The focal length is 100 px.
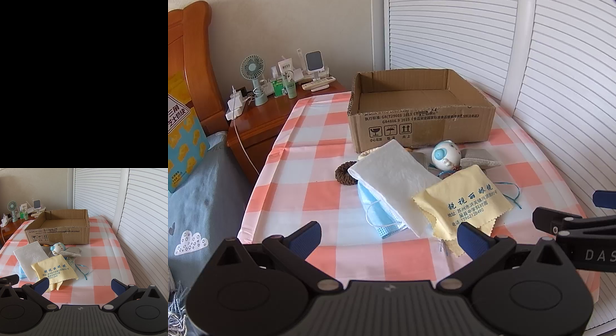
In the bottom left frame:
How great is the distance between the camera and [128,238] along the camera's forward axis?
1.445 ft

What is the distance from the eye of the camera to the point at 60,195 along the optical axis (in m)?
0.973

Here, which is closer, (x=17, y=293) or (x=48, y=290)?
(x=17, y=293)

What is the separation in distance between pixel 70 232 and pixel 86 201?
59.1 centimetres

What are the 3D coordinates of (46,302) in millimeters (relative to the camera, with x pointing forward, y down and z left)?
(57, 35, 26)

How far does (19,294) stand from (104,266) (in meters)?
0.263

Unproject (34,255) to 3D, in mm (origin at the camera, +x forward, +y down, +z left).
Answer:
(276, 11, 155)

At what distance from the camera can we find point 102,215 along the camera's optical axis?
647 millimetres

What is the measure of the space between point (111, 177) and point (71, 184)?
665 mm

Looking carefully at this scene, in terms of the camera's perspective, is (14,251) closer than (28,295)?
No

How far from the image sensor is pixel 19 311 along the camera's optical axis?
4.1cm

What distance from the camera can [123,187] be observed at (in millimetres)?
352

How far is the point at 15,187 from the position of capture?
25.64 inches

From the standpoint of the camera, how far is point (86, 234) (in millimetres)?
345

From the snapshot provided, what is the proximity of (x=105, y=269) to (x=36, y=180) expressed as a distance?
1.093m

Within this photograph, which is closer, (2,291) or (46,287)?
(2,291)

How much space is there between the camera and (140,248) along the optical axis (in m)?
0.384

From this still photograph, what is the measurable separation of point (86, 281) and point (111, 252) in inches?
6.01

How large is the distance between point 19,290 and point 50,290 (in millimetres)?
171

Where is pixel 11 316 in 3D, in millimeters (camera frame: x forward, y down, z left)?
(34, 37, 42)

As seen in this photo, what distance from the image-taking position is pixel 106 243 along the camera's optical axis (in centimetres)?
38.9

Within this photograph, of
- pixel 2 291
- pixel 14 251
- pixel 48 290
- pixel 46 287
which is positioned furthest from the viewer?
pixel 14 251

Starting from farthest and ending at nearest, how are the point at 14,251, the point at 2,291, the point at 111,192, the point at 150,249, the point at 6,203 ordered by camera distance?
1. the point at 6,203
2. the point at 111,192
3. the point at 150,249
4. the point at 14,251
5. the point at 2,291
